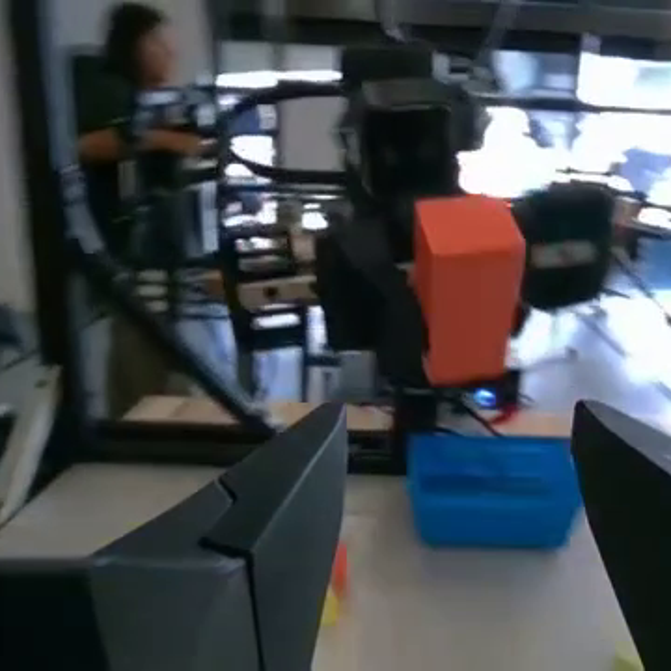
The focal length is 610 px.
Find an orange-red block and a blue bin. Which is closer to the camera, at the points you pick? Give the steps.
Orange-red block: at (468, 243), depth: about 18.8 cm
Blue bin: at (519, 496), depth: about 50.8 cm
Compare the depths: 18.8 < 50.8
Answer: orange-red block
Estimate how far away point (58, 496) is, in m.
0.564
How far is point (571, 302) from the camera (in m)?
0.307
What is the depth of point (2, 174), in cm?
286.2
